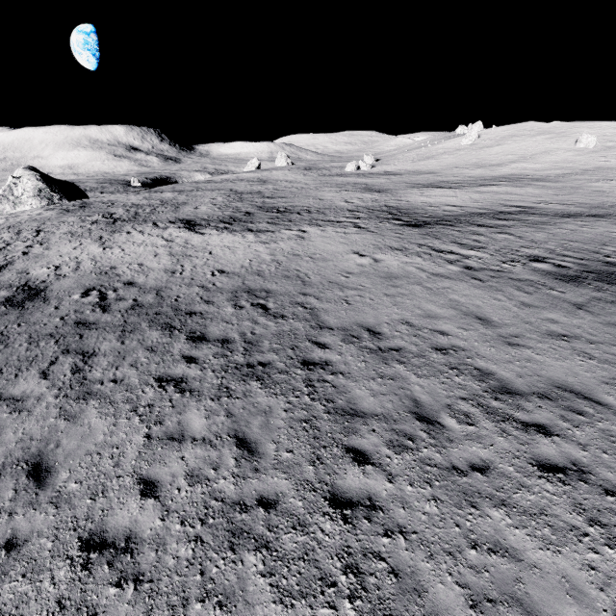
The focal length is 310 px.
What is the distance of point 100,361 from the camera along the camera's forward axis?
955cm

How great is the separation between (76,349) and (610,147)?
80.6 metres

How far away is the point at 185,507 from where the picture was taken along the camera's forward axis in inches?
216

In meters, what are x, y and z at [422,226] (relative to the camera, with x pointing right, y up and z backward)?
(9.12, 6.51, -24.64)

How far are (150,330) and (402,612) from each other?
34.2 ft

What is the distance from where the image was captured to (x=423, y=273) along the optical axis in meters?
15.4

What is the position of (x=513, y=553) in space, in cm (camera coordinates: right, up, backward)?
(315, -377, -473)

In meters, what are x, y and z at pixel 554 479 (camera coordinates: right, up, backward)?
(4.61, -3.21, -5.75)

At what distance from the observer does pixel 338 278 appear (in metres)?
15.1

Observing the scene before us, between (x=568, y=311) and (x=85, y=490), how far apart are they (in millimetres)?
15408

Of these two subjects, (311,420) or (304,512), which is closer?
(304,512)

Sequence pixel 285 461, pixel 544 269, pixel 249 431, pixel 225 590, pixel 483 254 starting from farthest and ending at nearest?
pixel 483 254 → pixel 544 269 → pixel 249 431 → pixel 285 461 → pixel 225 590

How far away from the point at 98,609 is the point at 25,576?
1420mm

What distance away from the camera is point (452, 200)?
35188 mm

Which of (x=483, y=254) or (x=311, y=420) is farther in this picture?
(x=483, y=254)

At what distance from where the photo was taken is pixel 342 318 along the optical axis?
37.9ft

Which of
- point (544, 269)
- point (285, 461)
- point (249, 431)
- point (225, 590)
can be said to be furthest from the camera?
point (544, 269)

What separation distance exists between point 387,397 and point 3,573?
7566 mm

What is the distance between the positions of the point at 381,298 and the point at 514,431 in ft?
23.2

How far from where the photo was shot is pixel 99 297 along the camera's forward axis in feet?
45.7

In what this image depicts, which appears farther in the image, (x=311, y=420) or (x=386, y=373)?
(x=386, y=373)

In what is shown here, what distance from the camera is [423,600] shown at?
168 inches

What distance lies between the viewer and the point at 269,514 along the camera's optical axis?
17.6 feet
